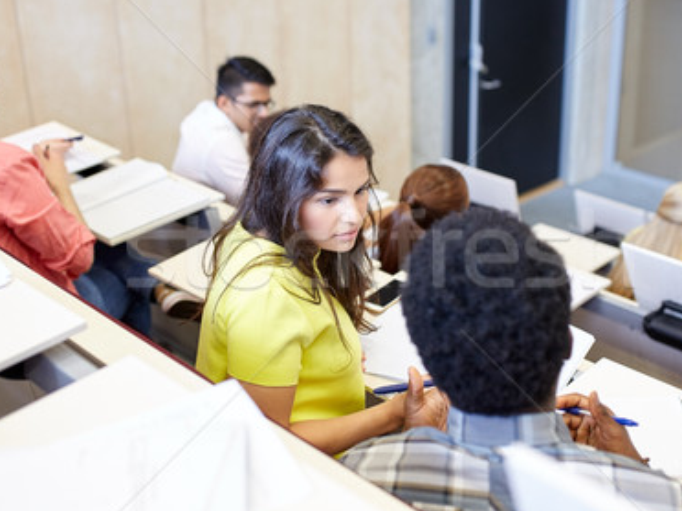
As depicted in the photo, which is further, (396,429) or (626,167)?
(626,167)

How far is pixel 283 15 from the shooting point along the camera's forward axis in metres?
4.54

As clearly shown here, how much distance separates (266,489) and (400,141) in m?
4.45

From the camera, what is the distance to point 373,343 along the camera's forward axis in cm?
225

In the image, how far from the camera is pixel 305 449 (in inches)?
40.1

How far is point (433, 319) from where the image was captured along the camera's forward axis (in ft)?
3.75

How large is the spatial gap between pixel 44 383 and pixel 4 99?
2.69m

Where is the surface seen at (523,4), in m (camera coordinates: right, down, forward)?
(1.10, -1.52, 5.38)

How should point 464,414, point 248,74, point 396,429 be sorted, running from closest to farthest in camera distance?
point 464,414 < point 396,429 < point 248,74

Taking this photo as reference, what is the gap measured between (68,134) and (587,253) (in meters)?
2.12

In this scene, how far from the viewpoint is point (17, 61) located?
371 centimetres

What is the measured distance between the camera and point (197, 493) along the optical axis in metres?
0.87

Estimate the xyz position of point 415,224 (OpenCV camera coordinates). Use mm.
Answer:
(232, -97, 2797)

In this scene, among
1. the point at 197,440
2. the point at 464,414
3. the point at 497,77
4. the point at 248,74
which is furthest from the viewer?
the point at 497,77

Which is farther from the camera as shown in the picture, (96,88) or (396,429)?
(96,88)

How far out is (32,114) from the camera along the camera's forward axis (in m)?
3.82

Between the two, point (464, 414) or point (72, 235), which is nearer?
point (464, 414)

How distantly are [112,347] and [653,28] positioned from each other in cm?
518

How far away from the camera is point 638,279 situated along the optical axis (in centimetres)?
282

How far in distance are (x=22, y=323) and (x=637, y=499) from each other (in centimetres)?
84

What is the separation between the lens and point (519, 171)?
583 cm

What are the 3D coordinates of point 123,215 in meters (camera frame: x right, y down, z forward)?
(-0.72, -0.13, 3.00)

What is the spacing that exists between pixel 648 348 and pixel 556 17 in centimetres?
334
